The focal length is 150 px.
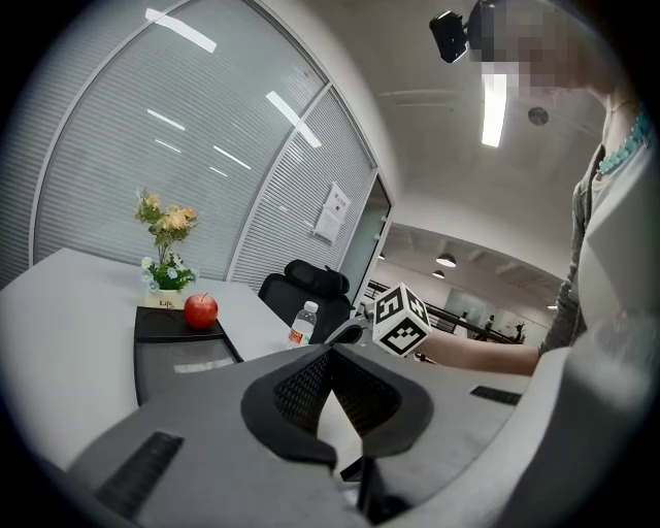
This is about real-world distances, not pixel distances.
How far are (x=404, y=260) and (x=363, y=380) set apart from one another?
5416mm

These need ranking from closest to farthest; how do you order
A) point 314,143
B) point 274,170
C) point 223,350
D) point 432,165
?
point 223,350 < point 274,170 < point 314,143 < point 432,165

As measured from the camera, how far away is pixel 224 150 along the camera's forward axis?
1.961ft

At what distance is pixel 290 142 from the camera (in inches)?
32.93

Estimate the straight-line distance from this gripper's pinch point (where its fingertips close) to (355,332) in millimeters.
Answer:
194

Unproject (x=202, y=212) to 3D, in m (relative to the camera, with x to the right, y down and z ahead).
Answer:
(-0.657, -0.265, 0.636)

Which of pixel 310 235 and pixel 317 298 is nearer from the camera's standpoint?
pixel 317 298

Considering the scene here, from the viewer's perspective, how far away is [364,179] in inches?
64.33

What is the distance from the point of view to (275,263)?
110.3 centimetres

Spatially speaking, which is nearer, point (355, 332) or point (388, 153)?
point (355, 332)

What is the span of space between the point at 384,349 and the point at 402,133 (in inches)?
121.70

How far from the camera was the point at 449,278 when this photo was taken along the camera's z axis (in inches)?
164.91

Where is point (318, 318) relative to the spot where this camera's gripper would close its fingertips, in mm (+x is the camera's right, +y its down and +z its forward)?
(-84, 240, 717)

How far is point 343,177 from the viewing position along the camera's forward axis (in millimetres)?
1370

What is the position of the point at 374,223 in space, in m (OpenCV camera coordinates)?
(0.738, -0.718, 2.576)

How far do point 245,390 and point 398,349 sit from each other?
21.4 centimetres

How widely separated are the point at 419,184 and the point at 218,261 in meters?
3.173

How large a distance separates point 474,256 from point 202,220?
5.390 m

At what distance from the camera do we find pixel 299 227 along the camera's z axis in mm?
1170

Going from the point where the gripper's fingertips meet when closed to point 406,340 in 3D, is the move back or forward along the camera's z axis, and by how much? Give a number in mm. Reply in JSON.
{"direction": "forward", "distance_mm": 85}

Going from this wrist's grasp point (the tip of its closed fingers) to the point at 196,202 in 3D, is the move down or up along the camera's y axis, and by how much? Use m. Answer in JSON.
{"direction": "up", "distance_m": 0.362}

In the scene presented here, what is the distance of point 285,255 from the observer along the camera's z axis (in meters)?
1.146

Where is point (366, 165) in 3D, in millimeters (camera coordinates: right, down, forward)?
(396, -1139, 1582)

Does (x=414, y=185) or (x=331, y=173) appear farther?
(x=414, y=185)

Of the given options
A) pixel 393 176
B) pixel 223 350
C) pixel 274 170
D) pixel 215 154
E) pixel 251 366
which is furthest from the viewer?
pixel 393 176

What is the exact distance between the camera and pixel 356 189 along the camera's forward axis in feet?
5.158

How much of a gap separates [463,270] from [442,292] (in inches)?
39.12
